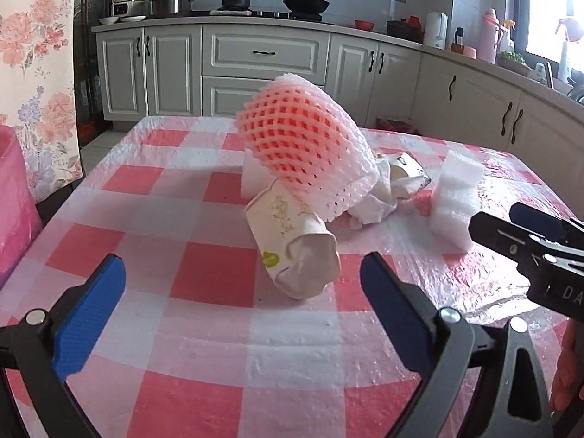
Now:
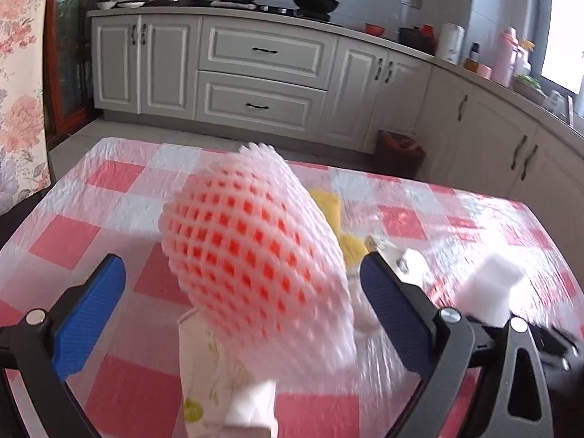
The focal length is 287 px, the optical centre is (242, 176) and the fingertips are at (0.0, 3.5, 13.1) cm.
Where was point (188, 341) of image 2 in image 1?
[256, 219]
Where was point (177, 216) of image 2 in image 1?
[248, 119]
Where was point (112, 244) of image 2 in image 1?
[177, 177]
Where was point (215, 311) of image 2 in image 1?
[285, 167]
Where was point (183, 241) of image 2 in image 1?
[258, 130]
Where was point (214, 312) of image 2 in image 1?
[284, 168]
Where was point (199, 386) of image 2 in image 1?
[273, 241]
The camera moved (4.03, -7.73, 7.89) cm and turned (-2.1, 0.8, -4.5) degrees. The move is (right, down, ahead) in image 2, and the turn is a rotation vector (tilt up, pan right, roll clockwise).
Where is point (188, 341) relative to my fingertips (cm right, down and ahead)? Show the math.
Match in image 1: (256, 219)
Lens distortion: too large to triangulate
Depth by eye ~ 15.7 cm
Right of the camera ~ -3.4 cm
Down from the camera ~ 10.4 cm
Offset = (right, down, depth) - fingertips = (-3.4, 10.4, 15.7) - (0.0, 3.5, 13.1) = (-3.4, 6.9, 2.6) cm
Would closing now pinch that exact spot? no
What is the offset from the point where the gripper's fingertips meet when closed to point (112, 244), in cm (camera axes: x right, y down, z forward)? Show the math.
Match in image 1: (177, 177)
Lens distortion: too large to triangulate
Depth by eye ~ 23.0 cm
Right of the camera ~ -11.5 cm
Down from the camera ~ 6.0 cm
Offset = (right, down, depth) - fingertips = (-11.5, 6.0, 23.0) - (0.0, 3.5, 13.1) = (-11.5, 2.5, 9.9) cm
Would closing now pinch that exact spot? no
